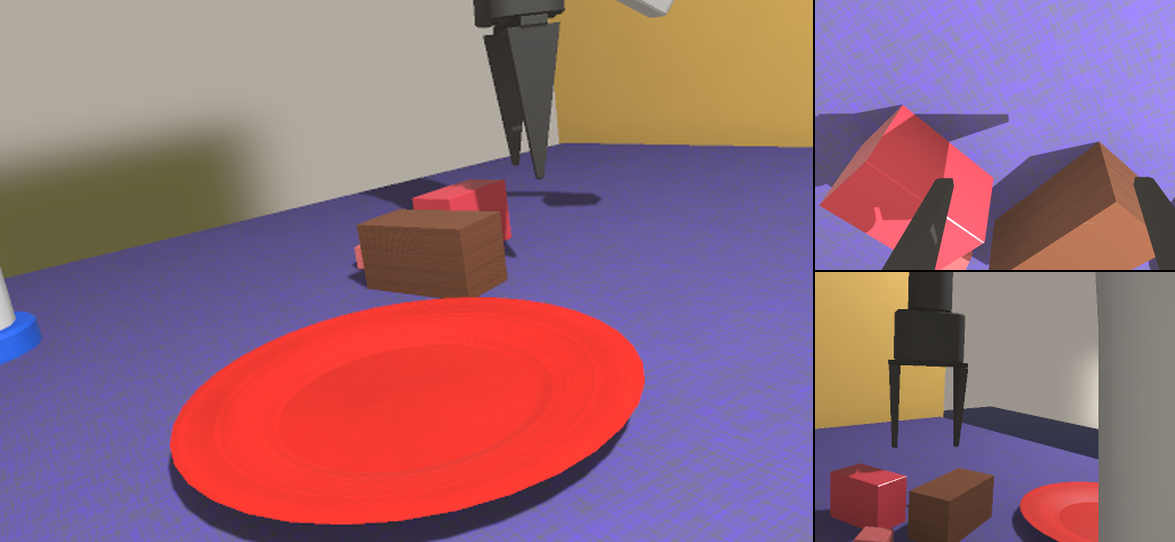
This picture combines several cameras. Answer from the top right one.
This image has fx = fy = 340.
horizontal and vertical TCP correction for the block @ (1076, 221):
2.0 cm right, then 4.7 cm down.
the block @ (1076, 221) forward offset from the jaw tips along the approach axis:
2.5 cm.
